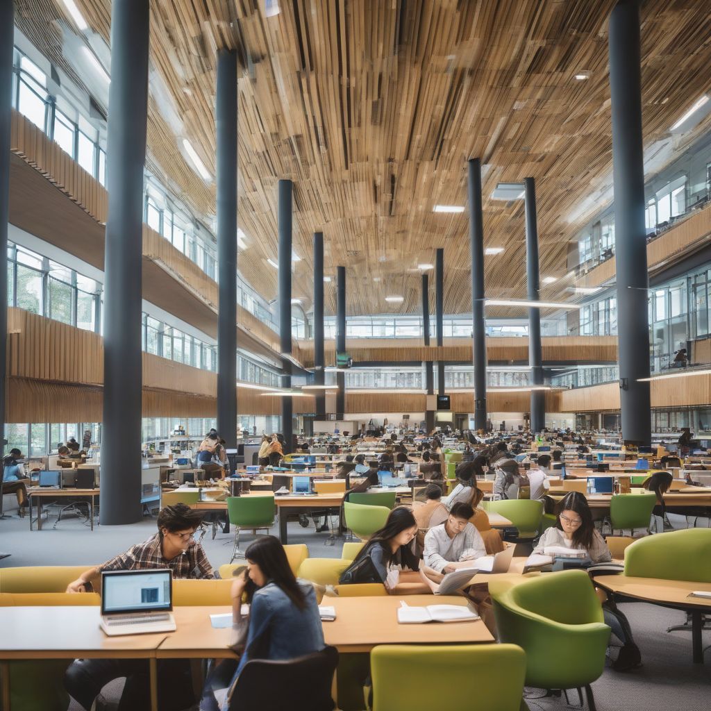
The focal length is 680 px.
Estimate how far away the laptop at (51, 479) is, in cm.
1061.7
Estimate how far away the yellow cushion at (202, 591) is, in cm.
370.3
